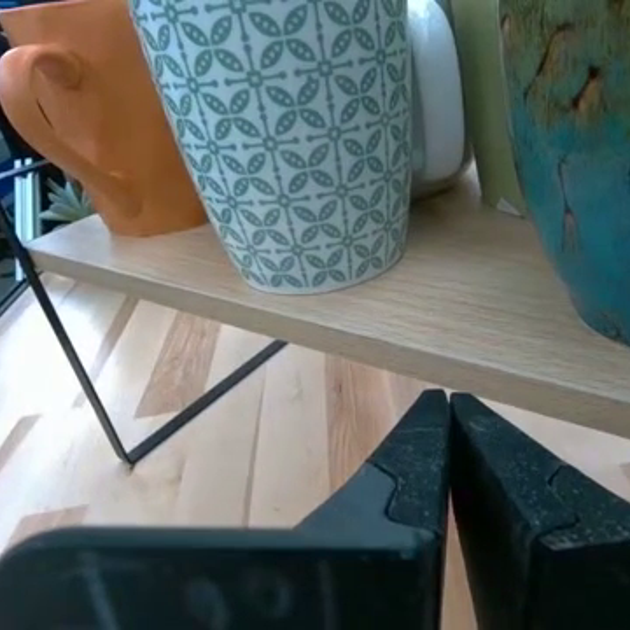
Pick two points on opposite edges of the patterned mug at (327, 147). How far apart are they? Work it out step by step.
Real span ≈ 6.6 cm
Edges: (179, 147), (408, 147)
Apparent span = 408 - 179 = 229 px
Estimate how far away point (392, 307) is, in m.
0.16
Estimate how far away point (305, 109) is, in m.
0.14
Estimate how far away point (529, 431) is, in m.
0.30
